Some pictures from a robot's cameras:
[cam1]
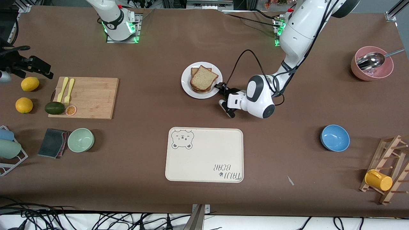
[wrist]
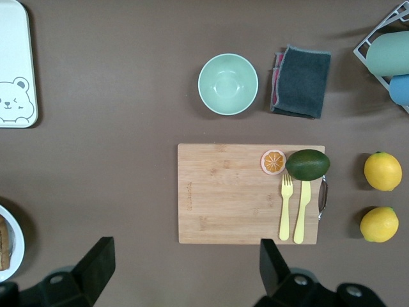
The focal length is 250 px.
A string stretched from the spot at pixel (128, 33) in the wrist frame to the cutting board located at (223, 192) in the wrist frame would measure 16 inches.
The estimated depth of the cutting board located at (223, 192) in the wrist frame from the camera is 22 inches.
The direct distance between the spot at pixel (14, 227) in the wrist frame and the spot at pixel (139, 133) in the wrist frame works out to 14 inches.
